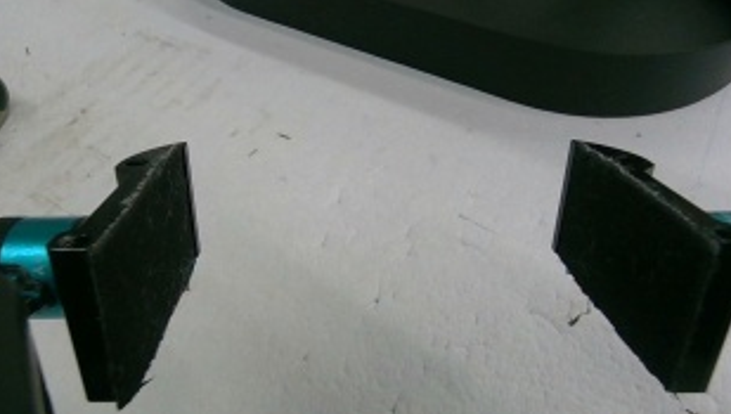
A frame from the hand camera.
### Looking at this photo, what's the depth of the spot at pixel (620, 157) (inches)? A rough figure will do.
Roughly 4 in from the viewpoint.

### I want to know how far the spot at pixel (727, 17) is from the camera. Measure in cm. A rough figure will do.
It's 24 cm away.

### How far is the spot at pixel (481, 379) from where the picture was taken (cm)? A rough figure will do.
Somewhere near 14 cm.

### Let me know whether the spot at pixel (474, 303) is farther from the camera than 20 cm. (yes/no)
No.

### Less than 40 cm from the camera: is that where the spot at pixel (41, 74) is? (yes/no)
Yes.

